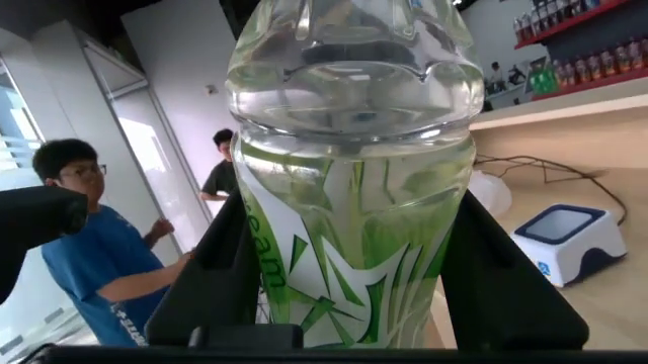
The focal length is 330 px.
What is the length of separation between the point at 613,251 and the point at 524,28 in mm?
2253

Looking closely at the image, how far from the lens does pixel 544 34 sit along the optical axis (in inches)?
79.76

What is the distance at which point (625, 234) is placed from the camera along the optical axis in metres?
0.458

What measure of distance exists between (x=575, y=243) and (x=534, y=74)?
83.14 inches

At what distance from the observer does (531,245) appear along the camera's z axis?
0.462 metres

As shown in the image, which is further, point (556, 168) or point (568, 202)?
point (556, 168)

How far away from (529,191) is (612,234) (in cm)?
34.1

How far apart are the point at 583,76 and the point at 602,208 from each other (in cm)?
189.3

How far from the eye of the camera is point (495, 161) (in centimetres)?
109.8

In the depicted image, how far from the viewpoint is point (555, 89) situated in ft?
6.807

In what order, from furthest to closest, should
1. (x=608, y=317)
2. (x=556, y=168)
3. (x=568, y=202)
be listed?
(x=556, y=168) → (x=568, y=202) → (x=608, y=317)

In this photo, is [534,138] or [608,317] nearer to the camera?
[608,317]

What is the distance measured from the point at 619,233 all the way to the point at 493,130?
2.275 feet

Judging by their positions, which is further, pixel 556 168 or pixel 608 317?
pixel 556 168

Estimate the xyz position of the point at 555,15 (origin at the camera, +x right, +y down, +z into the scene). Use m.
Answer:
(1.398, -1.006, 1.979)

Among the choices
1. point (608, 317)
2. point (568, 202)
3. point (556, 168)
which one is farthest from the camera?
point (556, 168)

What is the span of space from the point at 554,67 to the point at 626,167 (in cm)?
179.1

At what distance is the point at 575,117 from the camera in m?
0.730

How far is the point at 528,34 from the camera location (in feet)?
7.043

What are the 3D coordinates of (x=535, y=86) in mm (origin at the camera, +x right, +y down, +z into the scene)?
(1366, -619, 2122)

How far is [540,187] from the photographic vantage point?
0.742 meters

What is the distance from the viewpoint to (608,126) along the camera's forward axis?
26.10 inches

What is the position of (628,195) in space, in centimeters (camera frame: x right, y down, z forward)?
(50.8, 2.2, 54.9)
